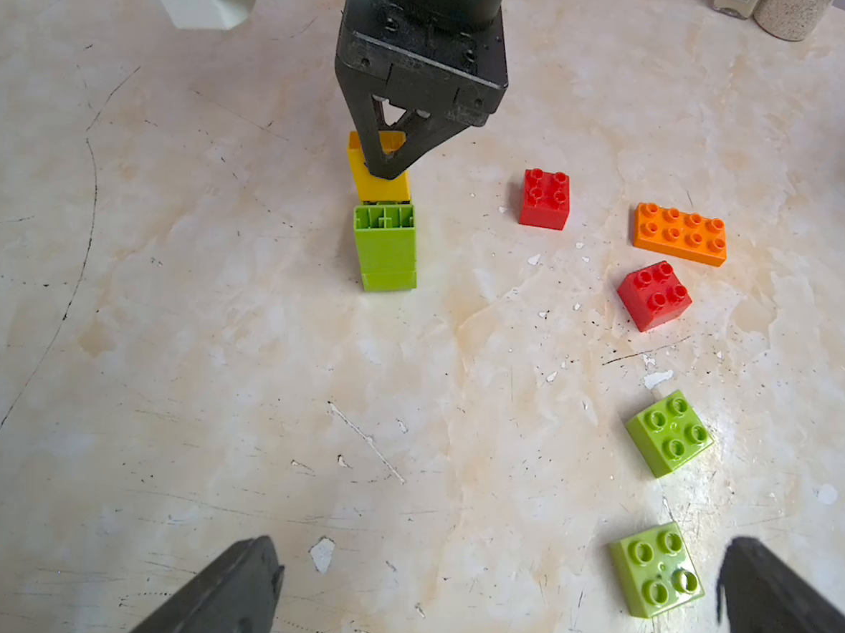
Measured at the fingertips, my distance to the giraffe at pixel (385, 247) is 19.0cm.
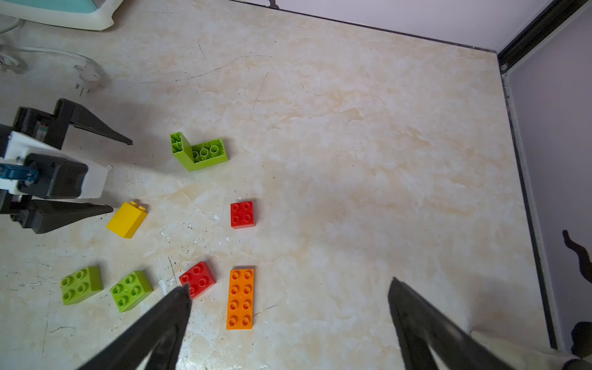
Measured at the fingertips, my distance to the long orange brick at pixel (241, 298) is 20.5cm.
